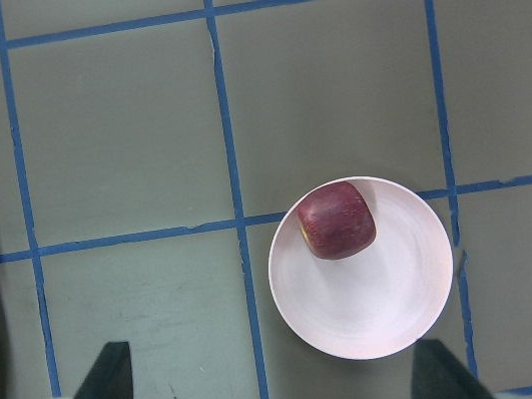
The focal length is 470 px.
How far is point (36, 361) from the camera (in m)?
0.538
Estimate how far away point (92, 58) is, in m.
0.523
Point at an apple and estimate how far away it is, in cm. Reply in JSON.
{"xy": [335, 216], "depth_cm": 44.8}
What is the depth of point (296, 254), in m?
0.517
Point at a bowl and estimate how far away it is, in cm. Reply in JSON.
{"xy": [360, 306], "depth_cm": 52.4}
